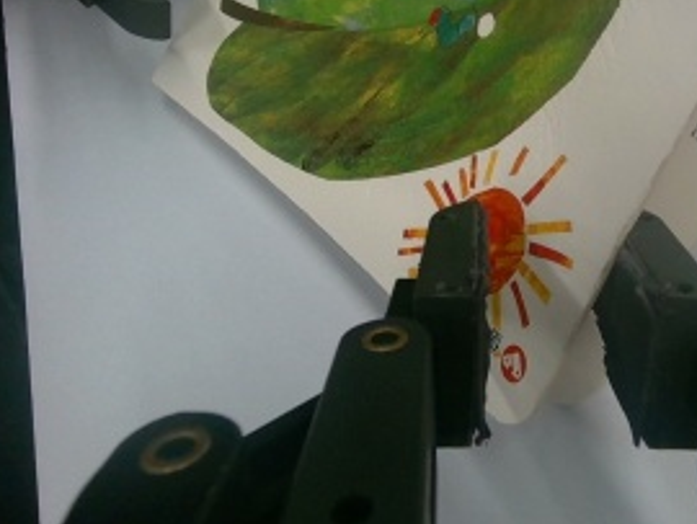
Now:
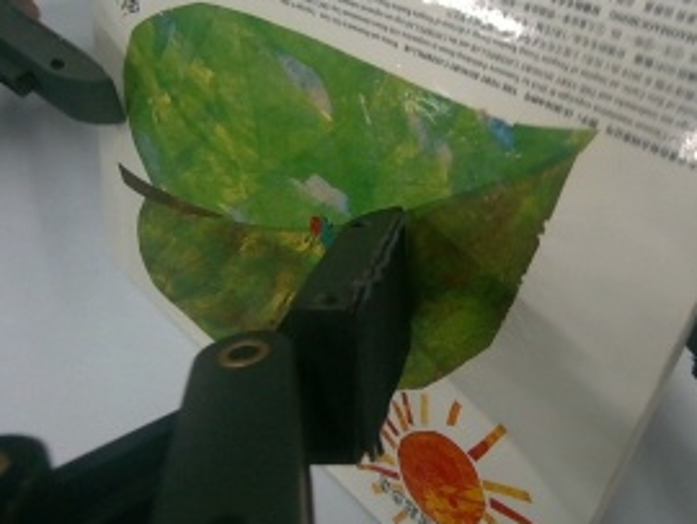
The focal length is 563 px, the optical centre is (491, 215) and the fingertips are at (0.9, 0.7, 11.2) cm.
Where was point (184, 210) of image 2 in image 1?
[289, 28]
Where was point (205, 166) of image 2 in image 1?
out of view
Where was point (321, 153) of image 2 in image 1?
out of view
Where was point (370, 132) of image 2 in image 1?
out of view
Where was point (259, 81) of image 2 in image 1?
out of view
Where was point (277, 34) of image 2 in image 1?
out of view
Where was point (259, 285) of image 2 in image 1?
[351, 85]
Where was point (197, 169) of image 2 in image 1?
out of view
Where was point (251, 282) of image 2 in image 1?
[343, 84]
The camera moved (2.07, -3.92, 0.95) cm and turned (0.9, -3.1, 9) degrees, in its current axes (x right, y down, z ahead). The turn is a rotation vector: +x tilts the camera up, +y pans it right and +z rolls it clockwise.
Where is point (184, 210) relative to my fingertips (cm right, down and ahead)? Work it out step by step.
In image 1: (289, 28)
Lens distortion: small
With the camera's turn undone = (289, 28) rotated by (-0.9, 3.1, -9) degrees = (298, 72)
Parallax in y = 72 - 210 = -138 px
Pixels from centre = 72 - 215 = -143 px
Depth = (focal length · move down - pixels from centre · move ahead) / parallax = (563 · (-3.92) - (-143) · 0.95) / (-138) = (-2206.96 - (-135.85)) / (-138) = -2071.11 / (-138) = 15.0 cm
Right of the camera = (x - centre x) · depth / focal length = (184 - 491) · 15.0 / 563 = -8.2 cm
Down from the camera = (y - centre y) · depth / focal length = (210 - 215) · 15.0 / 563 = -0.1 cm
From the fingertips = (right, down, depth) - fingertips = (-8.2, -0.1, 15.0) - (0.9, 0.7, 11.2) = (-9.1, -0.8, 3.8) cm
Would the fingertips close on that exact spot? no
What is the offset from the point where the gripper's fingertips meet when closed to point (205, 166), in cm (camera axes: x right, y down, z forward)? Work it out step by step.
In image 1: out of view, so can't triangulate
Depth ≈ 13.1 cm
Right of the camera = (x - centre x) · depth / focal length = (205 - 491) · 13.1 / 563 = -6.7 cm
Down from the camera = (y - centre y) · depth / focal length = (166 - 215) · 13.1 / 563 = -1.1 cm
From the fingertips = (right, down, depth) - fingertips = (-6.7, -1.1, 13.1) - (0.9, 0.7, 11.2) = (-7.6, -1.8, 1.9) cm
Would the fingertips close on that exact spot? no
